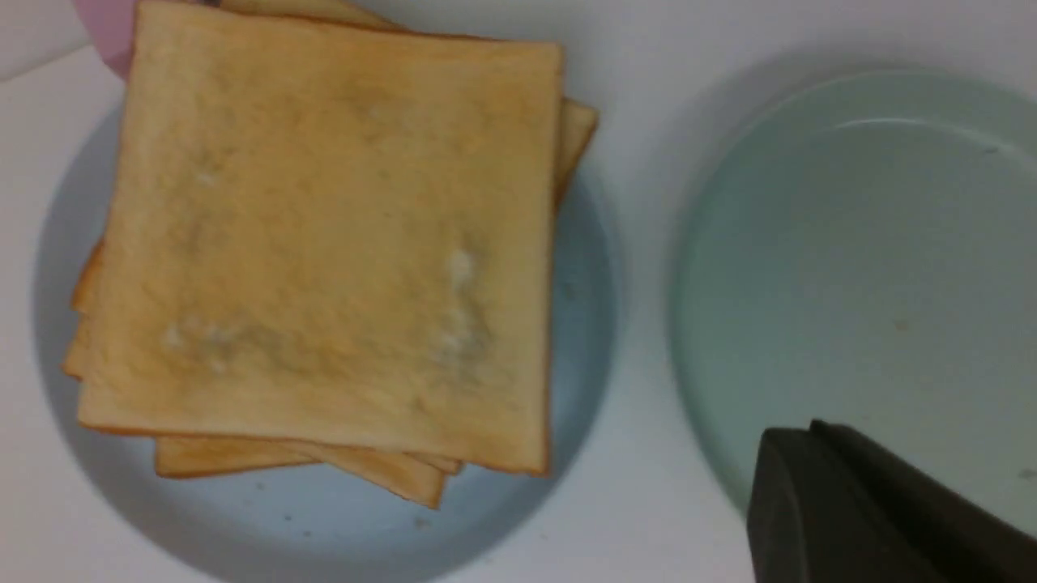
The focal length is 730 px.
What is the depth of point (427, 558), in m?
0.250
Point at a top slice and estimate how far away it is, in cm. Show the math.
Position in the image: (323, 243)
Endpoints: (109, 213), (549, 257)
Apparent size = √((549 − 109)² + (257 − 213)²) = 442 px
Real size ≈ 12.7 cm
Distance = focal length × real size ÷ apparent size = 730 × 12.7 ÷ 442 = 21.0 cm
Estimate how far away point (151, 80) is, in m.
0.218
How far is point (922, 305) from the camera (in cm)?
27.3
